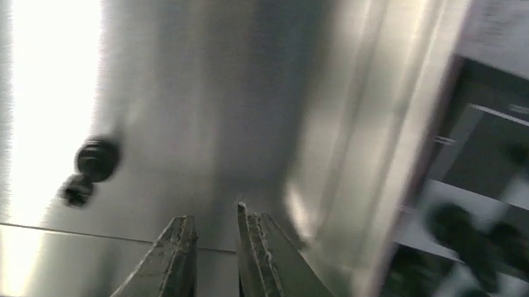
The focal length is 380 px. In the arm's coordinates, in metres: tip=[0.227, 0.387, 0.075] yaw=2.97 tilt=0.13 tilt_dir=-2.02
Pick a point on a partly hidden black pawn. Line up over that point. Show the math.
Partly hidden black pawn: pixel (454, 230)
Where the gripper would land: (220, 135)
Offset right in the picture ≈ 0.094 m
Offset up in the picture ≈ -0.037 m
Picture right, in the arm's axes = (cos(yaw), sin(yaw)) = (cos(2.97), sin(2.97)) = (-0.985, 0.171)
Picture up, in the arm's axes = (-sin(yaw), cos(yaw)) = (-0.171, -0.985)
Move = offset right × picture right + offset up × picture up = 0.094 × (-0.985, 0.171) + (-0.037) × (-0.171, -0.985) = (-0.086, 0.053) m
Goal = tip + move = (0.227, 0.387) + (-0.086, 0.053) = (0.141, 0.440) m
Length of the move = √((-0.086)² + 0.053²) = 0.101 m
Lined up already (within 0.02 m)? 0.101 ≥ 0.02, so no
